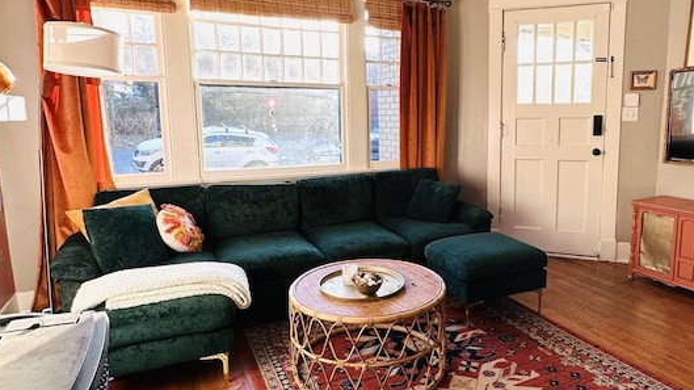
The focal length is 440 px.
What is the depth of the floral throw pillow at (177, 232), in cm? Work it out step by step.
Endpoints: (162, 205), (193, 253)
Physical size ≈ 35.6 cm
Size in pixels = √((193 − 162)² + (253 − 205)²) = 57 px
Depth = focal length × physical size ÷ size in pixels = 440 × 35.6 ÷ 57 = 274.8 cm
